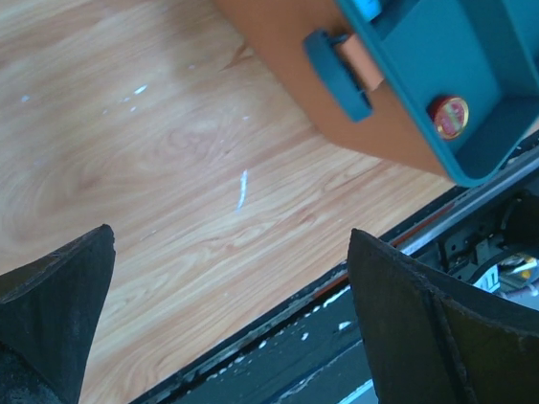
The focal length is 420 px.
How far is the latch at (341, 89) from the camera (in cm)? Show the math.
Actual size ~ 4.3 cm
Edges: (321, 31), (352, 121)
Size in the image = sqrt((352 - 321)**2 + (121 - 31)**2) = 95 px
Distance = focal length * actual size / size in the image = 420 * 4.3 / 95 = 19.0 cm
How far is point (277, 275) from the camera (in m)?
0.353
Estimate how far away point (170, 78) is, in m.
0.279
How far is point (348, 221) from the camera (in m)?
0.368
